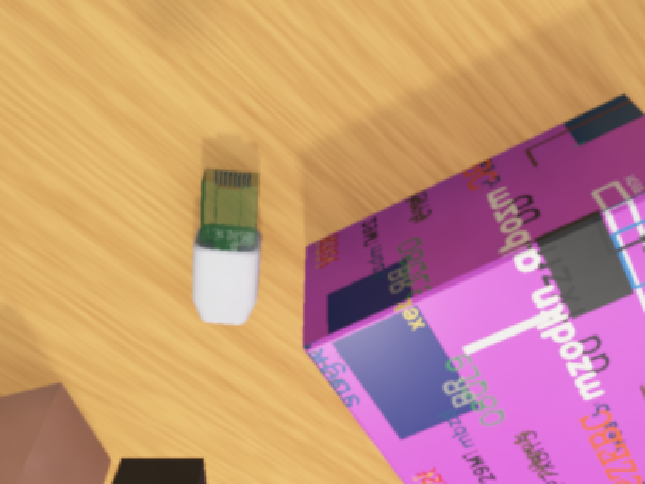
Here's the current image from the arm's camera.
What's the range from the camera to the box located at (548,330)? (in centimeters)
Roughly 13.6 centimeters.
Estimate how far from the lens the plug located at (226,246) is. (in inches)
It's roughly 6.2 inches from the lens.
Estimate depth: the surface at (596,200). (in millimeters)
The camera is 127 millimeters from the surface at (596,200).
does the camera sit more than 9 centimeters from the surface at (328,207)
yes
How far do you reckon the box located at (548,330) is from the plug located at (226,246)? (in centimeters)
Looks like 6.8 centimeters.
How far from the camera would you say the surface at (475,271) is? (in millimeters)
Depth: 130 millimeters.
